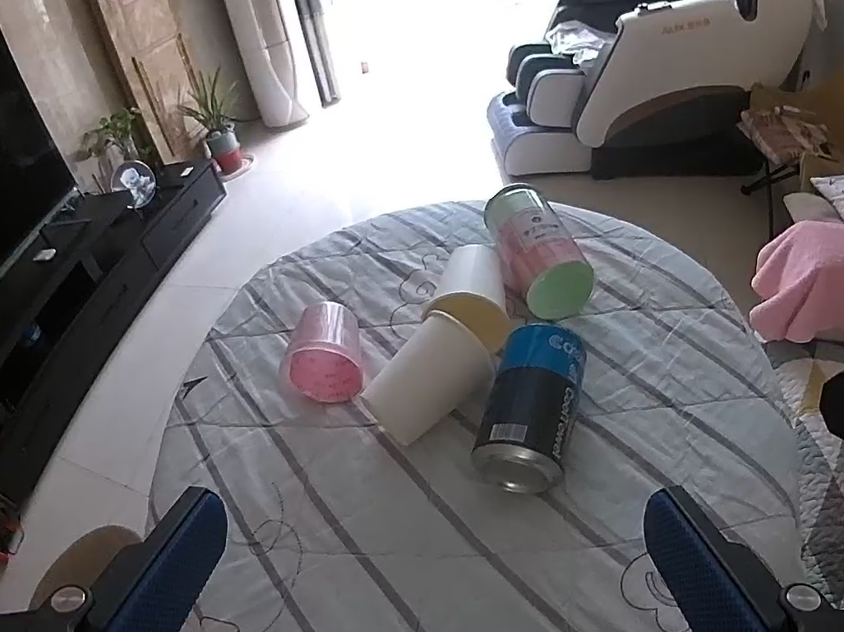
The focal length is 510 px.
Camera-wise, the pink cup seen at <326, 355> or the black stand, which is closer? The pink cup.
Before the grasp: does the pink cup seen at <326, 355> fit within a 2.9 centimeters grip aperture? No.
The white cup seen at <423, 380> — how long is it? 9.5 centimeters.
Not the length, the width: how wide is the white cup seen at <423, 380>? 5.9 centimeters.
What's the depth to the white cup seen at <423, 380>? 36.8 centimeters.
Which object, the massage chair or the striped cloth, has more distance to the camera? The massage chair.
